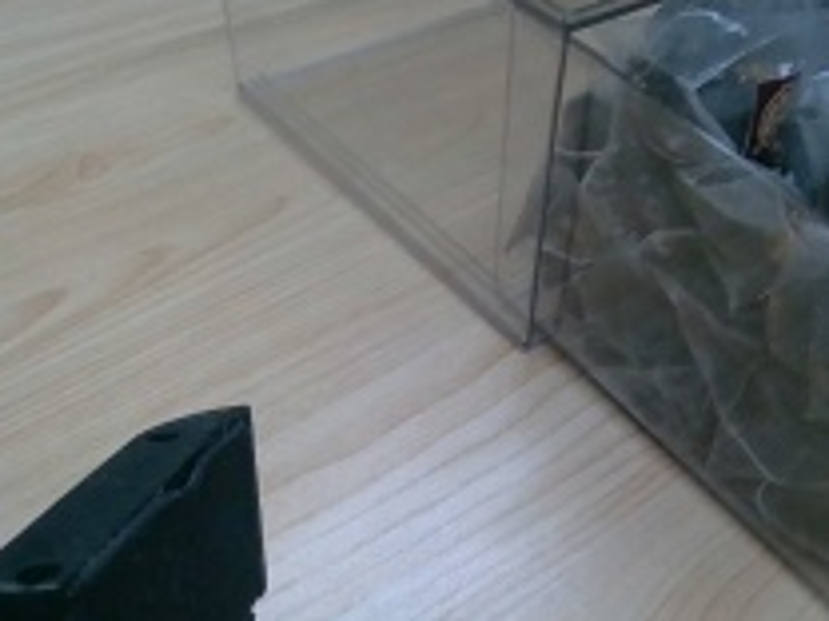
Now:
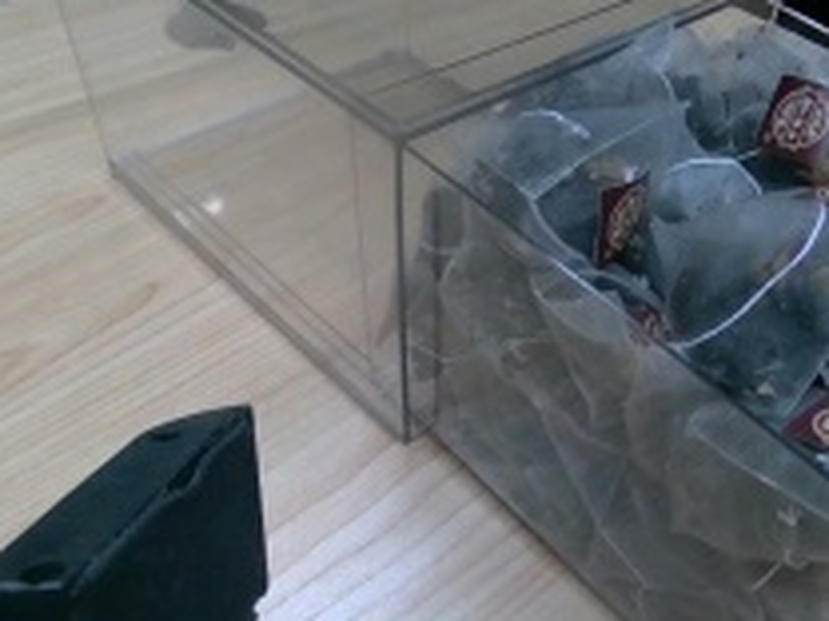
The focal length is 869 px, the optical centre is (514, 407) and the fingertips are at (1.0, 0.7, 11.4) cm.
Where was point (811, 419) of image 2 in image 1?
out of view
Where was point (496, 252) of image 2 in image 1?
[641, 152]
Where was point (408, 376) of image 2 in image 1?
[537, 281]
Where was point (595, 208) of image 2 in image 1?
[750, 102]
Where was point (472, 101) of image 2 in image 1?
out of view
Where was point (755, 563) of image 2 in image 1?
out of view
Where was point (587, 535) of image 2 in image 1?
[711, 435]
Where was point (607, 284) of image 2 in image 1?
[762, 171]
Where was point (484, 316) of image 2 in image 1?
[626, 214]
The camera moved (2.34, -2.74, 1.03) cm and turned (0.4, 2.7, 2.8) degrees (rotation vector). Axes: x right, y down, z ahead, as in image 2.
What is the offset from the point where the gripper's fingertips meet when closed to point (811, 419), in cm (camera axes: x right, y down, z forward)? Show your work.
In image 1: out of view, so can't triangulate
Estimated depth ≈ 17.1 cm
Right of the camera = (x - centre x) × depth / focal length = (811 - 514) × 17.1 / 869 = 5.8 cm
Down from the camera = (y - centre y) × depth / focal length = (419 - 407) × 17.1 / 869 = 0.2 cm
From the fingertips = (right, down, depth) - fingertips = (5.8, 0.2, 17.1) - (1.0, 0.7, 11.4) = (4.8, -0.5, 5.7) cm
Between the fingers? no
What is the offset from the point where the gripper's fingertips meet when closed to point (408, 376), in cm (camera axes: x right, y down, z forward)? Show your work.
In image 1: (537, 281)
Lens distortion: small
With the camera's turn undone = (537, 281) rotated by (-0.4, -2.7, -2.8) degrees = (490, 287)
Disparity in y = 287 - 376 = -89 px
Pixels from centre = 287 - 407 = -120 px
Depth = (focal length × move down - pixels from centre × move ahead) / disparity = (869 × (-2.74) - (-120) × 1.03) / (-89) = (-2381.06 - (-123.6)) / (-89) = -2257.46 / (-89) = 25.4 cm
Right of the camera = (x - centre x) × depth / focal length = (408 - 514) × 25.4 / 869 = -3.1 cm
Down from the camera = (y - centre y) × depth / focal length = (376 - 407) × 25.4 / 869 = -0.9 cm
From the fingertips = (right, down, depth) - fingertips = (-3.1, -0.9, 25.4) - (1.0, 0.7, 11.4) = (-4.1, -1.6, 14.0) cm
Between the fingers? no
